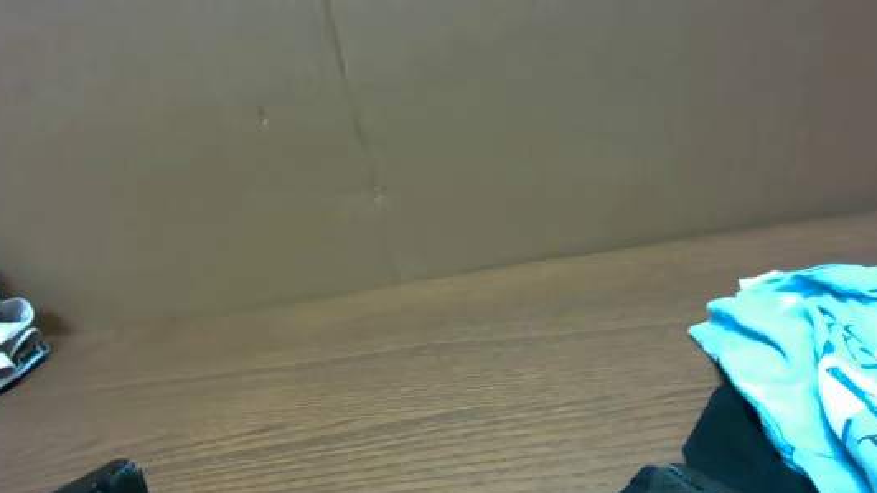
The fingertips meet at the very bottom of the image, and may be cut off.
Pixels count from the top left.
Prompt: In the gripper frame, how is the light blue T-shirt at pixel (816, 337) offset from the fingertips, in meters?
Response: The fingertips will meet the light blue T-shirt at pixel (816, 337) after a gripper-frame move of 0.261 m to the right, 0.090 m down and 0.220 m forward.

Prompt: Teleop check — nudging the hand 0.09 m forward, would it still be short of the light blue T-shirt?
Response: yep

